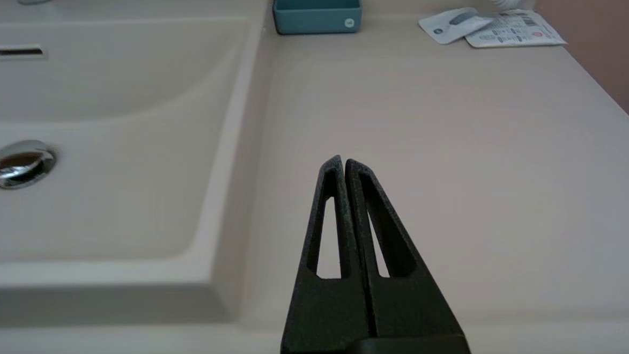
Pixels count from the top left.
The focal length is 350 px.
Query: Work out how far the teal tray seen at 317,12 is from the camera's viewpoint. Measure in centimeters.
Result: 46.9
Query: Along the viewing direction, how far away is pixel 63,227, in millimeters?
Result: 354
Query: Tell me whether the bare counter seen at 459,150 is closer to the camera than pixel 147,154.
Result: yes
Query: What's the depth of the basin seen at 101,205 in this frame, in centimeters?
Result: 36.9
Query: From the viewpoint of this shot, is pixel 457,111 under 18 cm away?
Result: no
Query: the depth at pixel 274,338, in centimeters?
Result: 22.7
